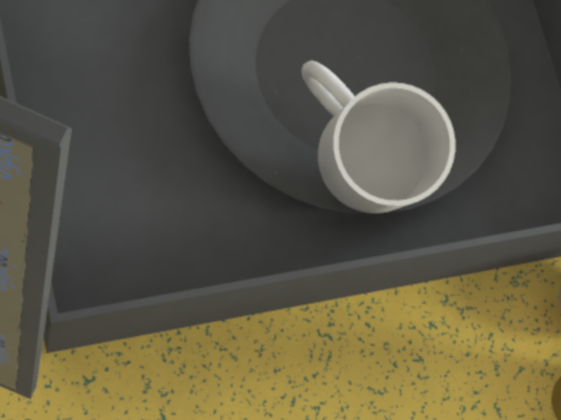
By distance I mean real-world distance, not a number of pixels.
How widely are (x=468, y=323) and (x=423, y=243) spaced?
0.204 ft

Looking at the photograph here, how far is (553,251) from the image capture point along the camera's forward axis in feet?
3.10

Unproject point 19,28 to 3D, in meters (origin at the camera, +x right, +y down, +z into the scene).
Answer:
(-0.174, -0.122, 0.946)

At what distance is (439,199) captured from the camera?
0.96 metres

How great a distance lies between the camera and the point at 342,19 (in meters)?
0.99

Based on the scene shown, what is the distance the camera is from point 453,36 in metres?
1.00

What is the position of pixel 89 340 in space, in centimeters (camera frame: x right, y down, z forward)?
(-11.8, 8.1, 87.4)

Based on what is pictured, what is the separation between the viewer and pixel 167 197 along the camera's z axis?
3.038 feet

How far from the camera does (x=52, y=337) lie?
33.22 inches

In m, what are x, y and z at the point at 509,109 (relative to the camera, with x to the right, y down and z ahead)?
(0.164, -0.072, 0.997)

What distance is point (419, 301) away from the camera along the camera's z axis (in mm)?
938

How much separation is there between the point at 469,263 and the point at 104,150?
0.25 m

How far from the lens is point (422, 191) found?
0.87 meters

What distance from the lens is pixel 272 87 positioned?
963 mm

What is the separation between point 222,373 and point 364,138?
0.18m
